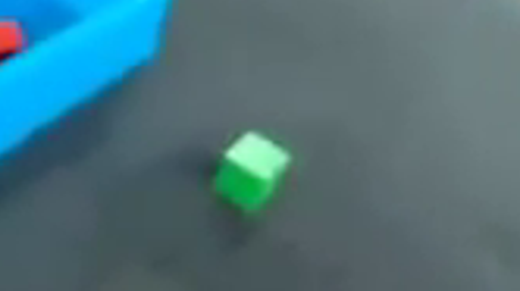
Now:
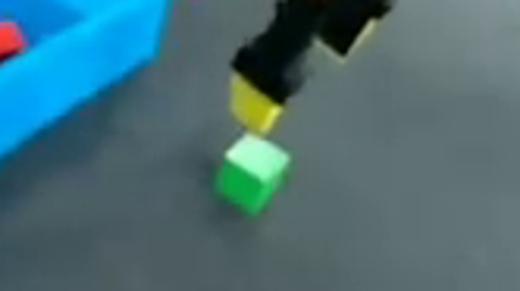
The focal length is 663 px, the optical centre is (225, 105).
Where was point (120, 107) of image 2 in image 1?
[120, 107]
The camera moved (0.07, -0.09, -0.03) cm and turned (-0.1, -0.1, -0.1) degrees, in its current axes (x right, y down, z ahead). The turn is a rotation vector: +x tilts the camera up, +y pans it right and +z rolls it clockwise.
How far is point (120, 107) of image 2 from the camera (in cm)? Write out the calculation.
Match in image 1: (120, 107)
Lens distortion: small
With the camera's turn undone = (120, 107) rotated by (0.1, 0.1, 0.1) degrees = (121, 106)
Shift in x = 121 - 120 = 1 px, too small to triangulate
Depth by eye ≈ 43.9 cm
